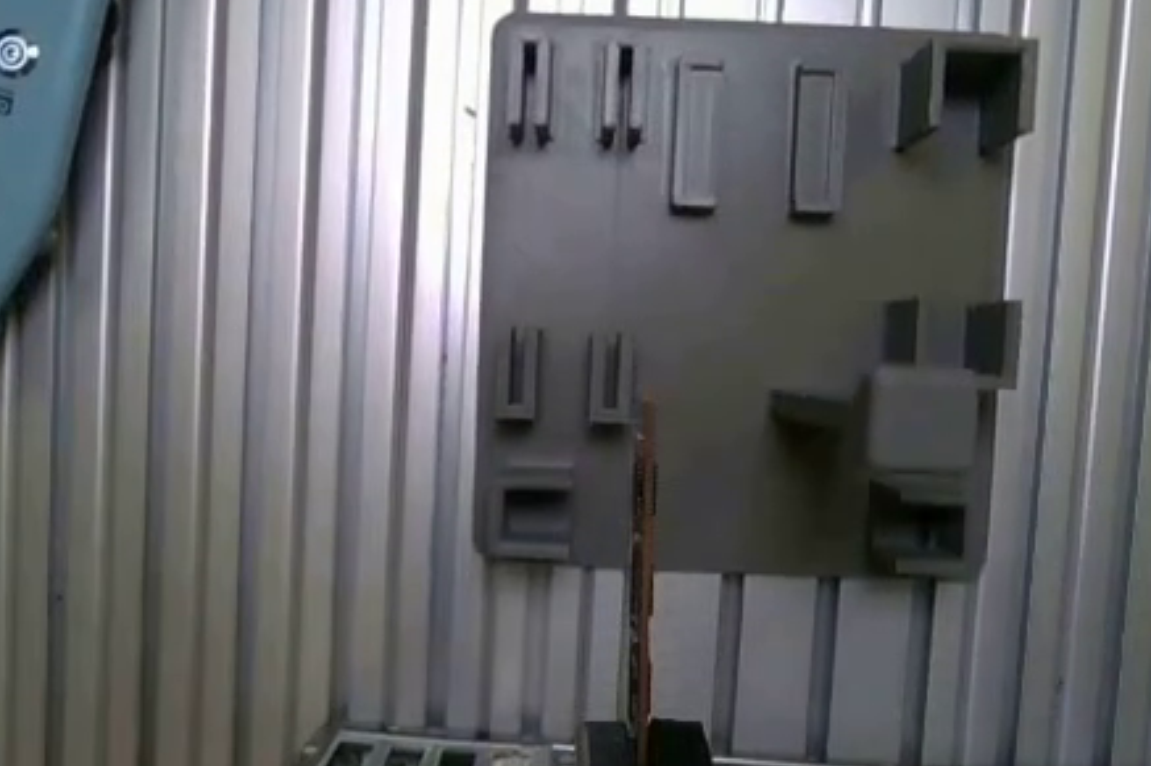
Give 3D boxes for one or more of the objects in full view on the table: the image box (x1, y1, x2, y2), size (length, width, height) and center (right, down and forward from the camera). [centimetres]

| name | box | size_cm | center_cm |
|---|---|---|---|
| gray plastic fixture board | [474, 16, 1035, 576] | [21.4, 20.3, 14.5] | [6.6, -3.2, 35.0] |

